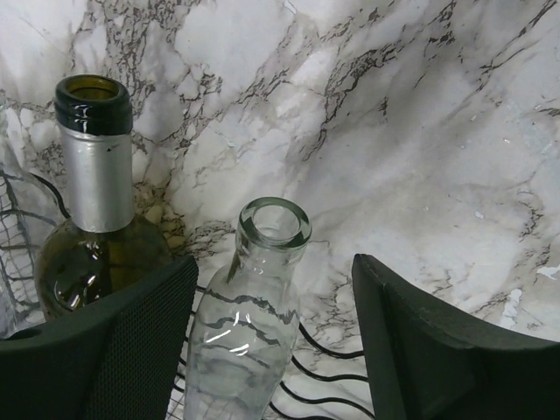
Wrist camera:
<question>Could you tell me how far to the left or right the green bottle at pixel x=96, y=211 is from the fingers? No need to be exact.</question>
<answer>From here, 3in to the left.</answer>
